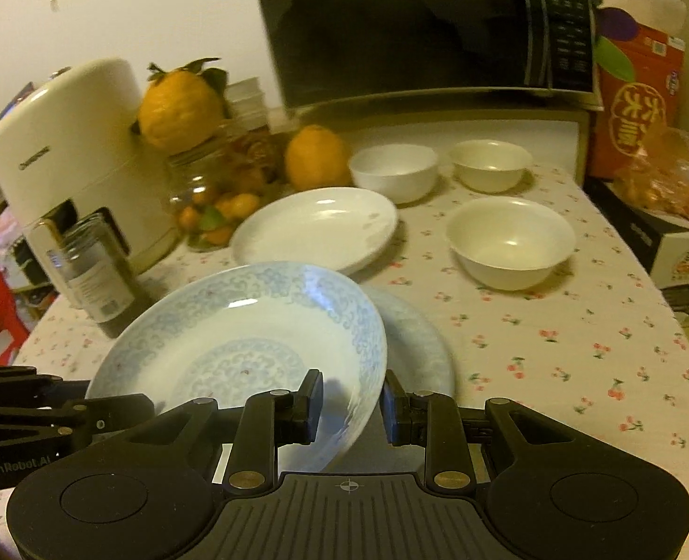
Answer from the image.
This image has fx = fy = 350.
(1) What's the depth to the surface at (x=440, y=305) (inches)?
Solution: Depth: 10.9 in.
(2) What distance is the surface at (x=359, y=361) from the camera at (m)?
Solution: About 0.157 m from the camera.
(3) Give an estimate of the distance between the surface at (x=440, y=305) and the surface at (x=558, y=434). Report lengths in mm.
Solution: Approximately 215 mm.
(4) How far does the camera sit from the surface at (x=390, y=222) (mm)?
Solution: Estimated at 354 mm.
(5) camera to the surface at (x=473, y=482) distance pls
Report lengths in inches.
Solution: I'd say 2.1 in.
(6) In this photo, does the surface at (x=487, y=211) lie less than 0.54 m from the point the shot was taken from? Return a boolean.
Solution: True
